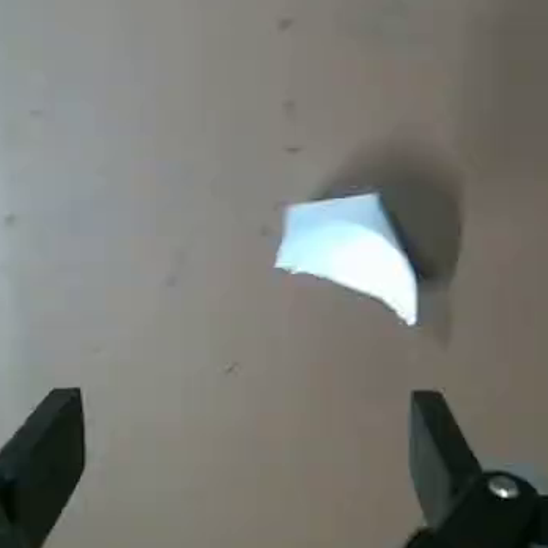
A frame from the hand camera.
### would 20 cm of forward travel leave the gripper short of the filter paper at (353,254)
No.

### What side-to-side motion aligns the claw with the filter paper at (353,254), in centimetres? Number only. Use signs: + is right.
4.0

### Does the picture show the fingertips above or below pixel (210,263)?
Below.

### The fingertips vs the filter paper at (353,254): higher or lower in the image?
Lower.

